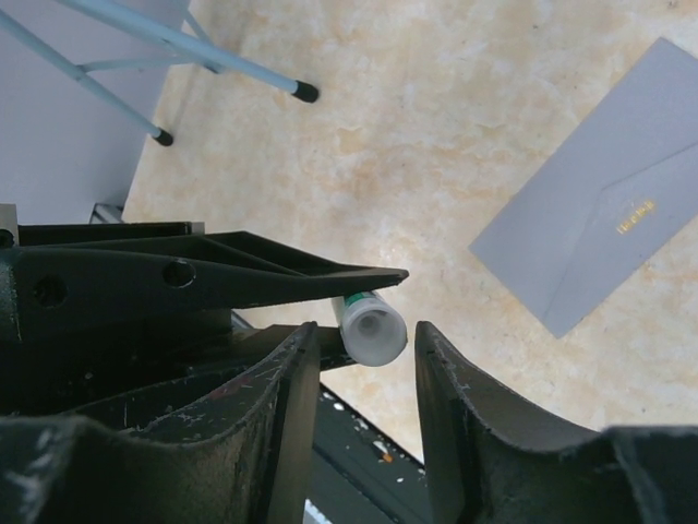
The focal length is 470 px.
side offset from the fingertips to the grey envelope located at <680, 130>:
22.9 cm right
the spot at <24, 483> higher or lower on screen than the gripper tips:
lower
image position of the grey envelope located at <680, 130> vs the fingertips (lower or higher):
higher
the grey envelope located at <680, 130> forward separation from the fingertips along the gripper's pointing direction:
22.1 cm
